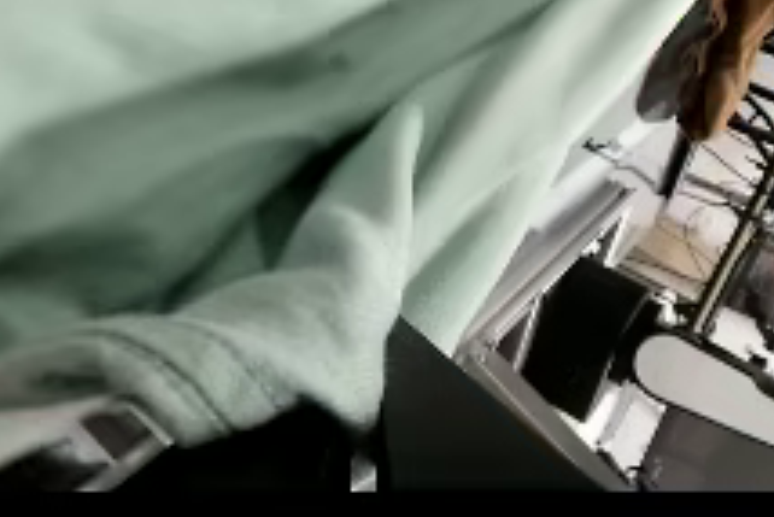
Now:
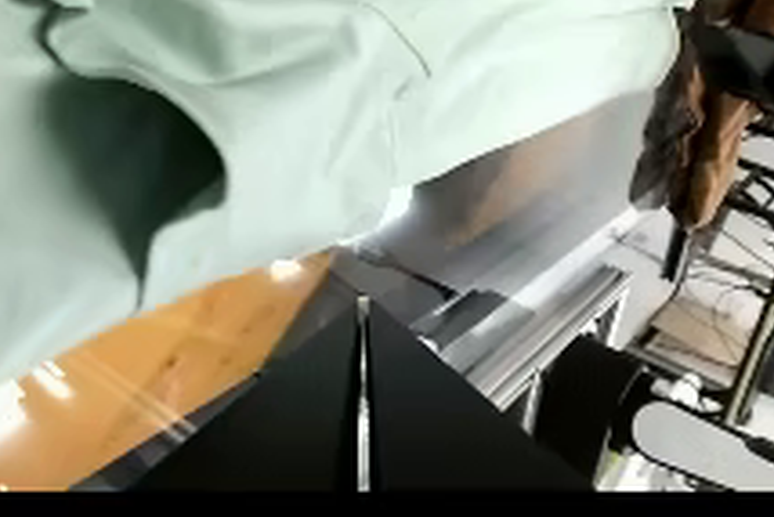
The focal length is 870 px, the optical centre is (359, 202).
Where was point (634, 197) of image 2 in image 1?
[642, 108]
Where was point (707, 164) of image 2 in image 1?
[723, 72]
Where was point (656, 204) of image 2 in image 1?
[667, 113]
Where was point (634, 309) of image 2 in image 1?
[631, 227]
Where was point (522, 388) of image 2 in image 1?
[522, 312]
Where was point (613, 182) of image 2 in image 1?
[628, 90]
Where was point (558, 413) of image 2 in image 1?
[556, 339]
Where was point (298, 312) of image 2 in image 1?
hidden
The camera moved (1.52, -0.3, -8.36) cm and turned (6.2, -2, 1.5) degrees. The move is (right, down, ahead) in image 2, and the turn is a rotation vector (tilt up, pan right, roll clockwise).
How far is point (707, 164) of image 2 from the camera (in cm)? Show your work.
In image 1: (723, 72)
Lens distortion: small
Corrected for the turn = (723, 72) rotated by (-6.2, 2, -1.5) degrees = (753, 156)
Shift in x = 753 − 707 = 46 px
Pixels from centre = 753 − 359 = 394 px
Depth = (focal length × move right − pixels from centre × move ahead) ÷ shift = (870 × 1.52 − 394 × (-8.36)) ÷ 46 = (1322.4 − (-3293.84)) ÷ 46 = 4616.24 ÷ 46 = 100.4 cm
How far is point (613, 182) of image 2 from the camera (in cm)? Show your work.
In image 1: (628, 90)
Lens distortion: small
Corrected for the turn = (628, 90) rotated by (-6.2, 2, -1.5) degrees = (657, 177)
Shift in x = 657 − 613 = 44 px
Pixels from centre = 657 − 359 = 298 px
Depth = (focal length × move right − pixels from centre × move ahead) ÷ shift = (870 × 1.52 − 298 × (-8.36)) ÷ 44 = (1322.4 − (-2491.28)) ÷ 44 = 3813.68 ÷ 44 = 86.7 cm
